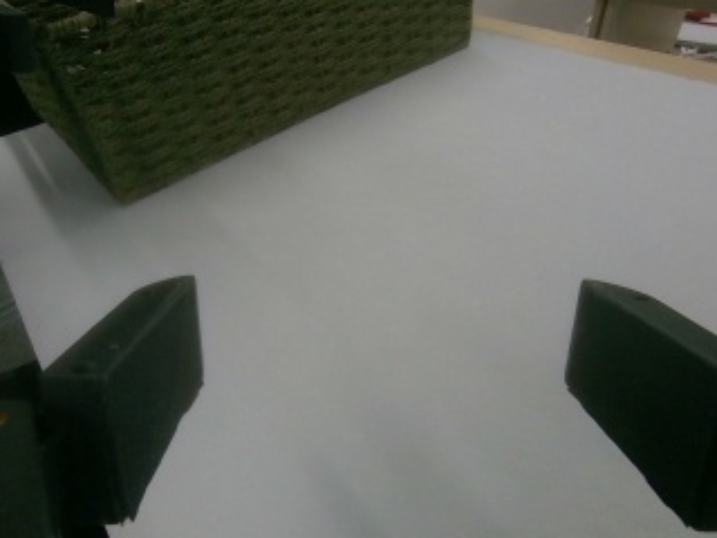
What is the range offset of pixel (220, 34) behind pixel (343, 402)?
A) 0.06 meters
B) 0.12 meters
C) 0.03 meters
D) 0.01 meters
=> B
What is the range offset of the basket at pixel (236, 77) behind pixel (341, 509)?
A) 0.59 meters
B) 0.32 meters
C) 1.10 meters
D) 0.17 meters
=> D
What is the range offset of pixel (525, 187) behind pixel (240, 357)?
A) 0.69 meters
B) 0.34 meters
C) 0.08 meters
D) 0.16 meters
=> C
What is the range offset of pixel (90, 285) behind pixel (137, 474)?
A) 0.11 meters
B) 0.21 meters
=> B
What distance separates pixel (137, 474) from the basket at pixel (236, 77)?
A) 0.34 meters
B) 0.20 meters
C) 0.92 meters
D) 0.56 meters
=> A
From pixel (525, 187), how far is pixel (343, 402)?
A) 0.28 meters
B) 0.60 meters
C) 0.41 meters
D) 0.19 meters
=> D
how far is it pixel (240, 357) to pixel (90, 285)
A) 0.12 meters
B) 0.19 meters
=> A
